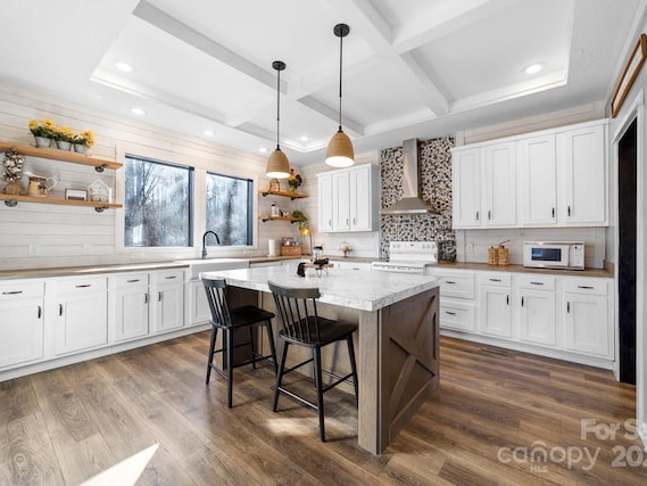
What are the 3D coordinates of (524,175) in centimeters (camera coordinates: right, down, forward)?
(238, -79, 354)

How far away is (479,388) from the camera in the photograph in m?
2.51

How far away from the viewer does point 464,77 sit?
318cm

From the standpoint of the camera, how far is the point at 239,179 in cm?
541

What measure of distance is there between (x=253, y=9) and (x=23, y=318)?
3289 millimetres

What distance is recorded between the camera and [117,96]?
3343mm

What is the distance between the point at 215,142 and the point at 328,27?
300cm

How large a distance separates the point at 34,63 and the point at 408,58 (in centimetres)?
333

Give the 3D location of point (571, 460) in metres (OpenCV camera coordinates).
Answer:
(1.41, 1.23, 1.69)

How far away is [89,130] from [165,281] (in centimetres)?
193

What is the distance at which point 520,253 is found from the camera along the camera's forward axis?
3.86 m

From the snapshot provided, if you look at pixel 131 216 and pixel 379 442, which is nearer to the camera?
pixel 379 442

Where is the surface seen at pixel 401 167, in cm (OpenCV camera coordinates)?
(129, -122, 495)

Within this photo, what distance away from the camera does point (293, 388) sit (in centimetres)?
258

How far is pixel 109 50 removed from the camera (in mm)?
2821

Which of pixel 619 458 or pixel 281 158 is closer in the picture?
pixel 619 458

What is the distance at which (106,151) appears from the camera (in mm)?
3805

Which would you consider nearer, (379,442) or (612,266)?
(379,442)

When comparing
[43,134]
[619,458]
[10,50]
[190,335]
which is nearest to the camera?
[619,458]

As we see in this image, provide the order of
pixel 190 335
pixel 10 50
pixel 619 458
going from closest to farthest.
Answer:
pixel 619 458 → pixel 10 50 → pixel 190 335

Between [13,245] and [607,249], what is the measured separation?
20.4 feet

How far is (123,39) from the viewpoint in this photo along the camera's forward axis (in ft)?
8.71

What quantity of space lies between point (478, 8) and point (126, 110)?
379cm
